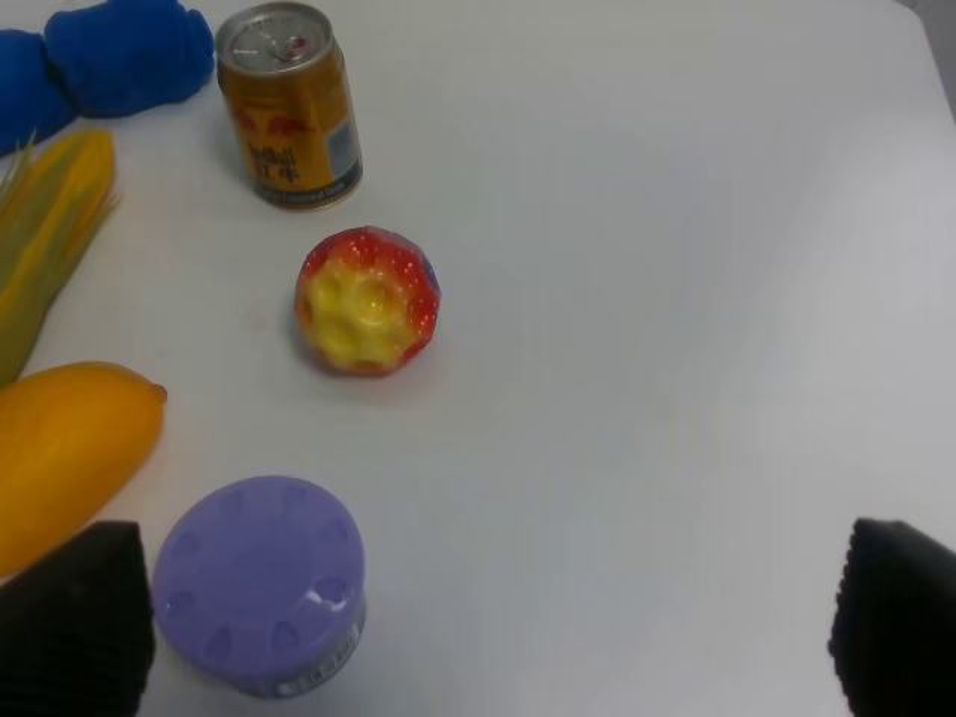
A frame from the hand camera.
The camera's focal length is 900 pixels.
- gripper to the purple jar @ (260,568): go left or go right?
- Confirmed: left.
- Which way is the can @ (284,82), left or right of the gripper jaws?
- left
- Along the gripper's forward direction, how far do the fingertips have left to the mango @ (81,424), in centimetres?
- 22.4 centimetres from the fingertips.
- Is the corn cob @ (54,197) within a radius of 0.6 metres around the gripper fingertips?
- Yes.
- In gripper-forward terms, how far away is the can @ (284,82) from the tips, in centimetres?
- Close to 34.2 centimetres.
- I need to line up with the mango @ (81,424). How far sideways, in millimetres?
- Just about 159 millimetres left.
